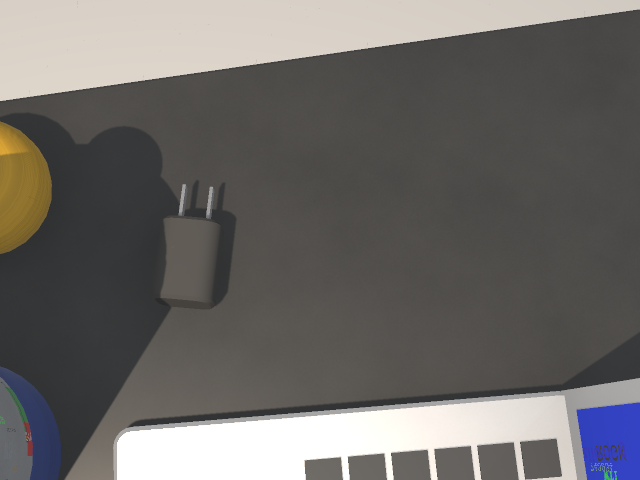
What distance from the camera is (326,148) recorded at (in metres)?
0.409

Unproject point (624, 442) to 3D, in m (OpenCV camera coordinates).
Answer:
(0.120, 0.080, 0.327)

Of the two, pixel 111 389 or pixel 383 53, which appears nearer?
pixel 111 389

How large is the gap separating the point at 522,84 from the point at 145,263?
207 mm

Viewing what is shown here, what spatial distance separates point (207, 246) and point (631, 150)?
214 mm

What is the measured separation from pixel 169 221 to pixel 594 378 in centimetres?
20.8

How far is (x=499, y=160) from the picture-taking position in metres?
0.409

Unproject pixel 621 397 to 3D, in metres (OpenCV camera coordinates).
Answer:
(0.119, 0.062, 0.329)

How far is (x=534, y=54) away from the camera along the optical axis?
1.388ft

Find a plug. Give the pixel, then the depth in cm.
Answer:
(188, 259), 36.7 cm

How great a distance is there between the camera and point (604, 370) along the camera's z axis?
385 mm

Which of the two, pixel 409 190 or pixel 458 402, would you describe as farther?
pixel 409 190

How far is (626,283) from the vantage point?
15.54 inches

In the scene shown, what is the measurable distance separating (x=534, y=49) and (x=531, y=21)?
2.509 ft

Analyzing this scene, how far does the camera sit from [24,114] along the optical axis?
0.411 metres

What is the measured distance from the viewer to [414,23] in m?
1.135

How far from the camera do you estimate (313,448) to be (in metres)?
0.363
